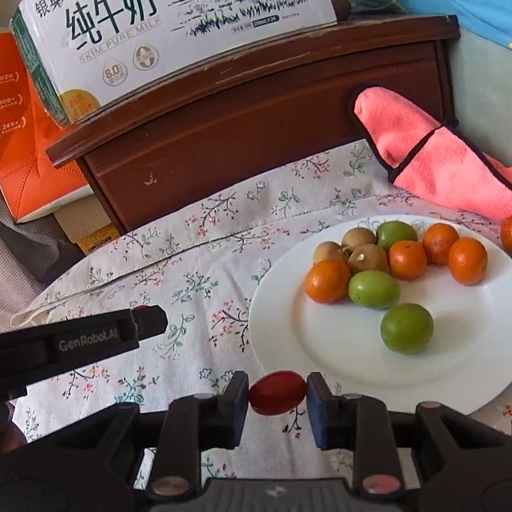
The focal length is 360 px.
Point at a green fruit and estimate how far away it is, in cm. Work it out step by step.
Location: (406, 327)
Opposite edges: (407, 303), (407, 353)
Span in the image = 353 − 303 = 50 px
Actual span ≈ 2.9 cm
Distance = focal length × actual span ÷ span in the image = 360 × 2.9 ÷ 50 = 20.9 cm
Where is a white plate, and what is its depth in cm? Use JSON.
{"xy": [481, 342], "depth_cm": 19.9}
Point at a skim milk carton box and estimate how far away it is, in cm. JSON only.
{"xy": [94, 36], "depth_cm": 29.5}
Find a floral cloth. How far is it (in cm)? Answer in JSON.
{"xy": [230, 236], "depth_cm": 38.8}
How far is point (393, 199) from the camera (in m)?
0.360
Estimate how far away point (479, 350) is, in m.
0.196
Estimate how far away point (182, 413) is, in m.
0.086
